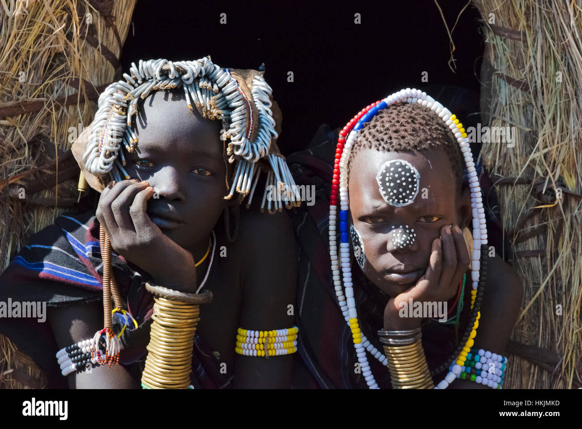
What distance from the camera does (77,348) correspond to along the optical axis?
2176mm

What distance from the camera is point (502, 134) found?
2477 millimetres

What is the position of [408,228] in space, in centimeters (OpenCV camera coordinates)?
(35, 4, 204)

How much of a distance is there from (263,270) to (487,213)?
2.80ft

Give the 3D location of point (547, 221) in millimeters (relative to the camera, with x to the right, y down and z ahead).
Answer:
(903, 25, 2416)

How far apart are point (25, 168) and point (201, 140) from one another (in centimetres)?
71

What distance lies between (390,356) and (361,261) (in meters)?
0.31

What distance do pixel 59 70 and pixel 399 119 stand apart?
1197 mm

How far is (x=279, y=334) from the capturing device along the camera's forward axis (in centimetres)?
228

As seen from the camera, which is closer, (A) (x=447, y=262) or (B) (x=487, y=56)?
(A) (x=447, y=262)

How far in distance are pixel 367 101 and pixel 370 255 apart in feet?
4.61

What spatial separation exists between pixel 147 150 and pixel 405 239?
31.9 inches

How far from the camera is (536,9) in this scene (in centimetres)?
238

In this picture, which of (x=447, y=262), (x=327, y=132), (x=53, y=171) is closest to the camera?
(x=447, y=262)

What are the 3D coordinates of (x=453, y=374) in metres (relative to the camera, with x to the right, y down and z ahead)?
(0.52, 0.51, 2.21)

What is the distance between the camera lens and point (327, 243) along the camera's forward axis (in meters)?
2.40

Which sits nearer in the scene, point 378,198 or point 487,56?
point 378,198

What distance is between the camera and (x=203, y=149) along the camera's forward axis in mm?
2061

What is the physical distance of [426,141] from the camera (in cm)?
209

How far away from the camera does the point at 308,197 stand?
247cm

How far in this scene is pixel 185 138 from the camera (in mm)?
2037

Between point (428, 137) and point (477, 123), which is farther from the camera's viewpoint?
point (477, 123)

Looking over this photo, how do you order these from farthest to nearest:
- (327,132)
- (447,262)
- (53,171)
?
(327,132), (53,171), (447,262)
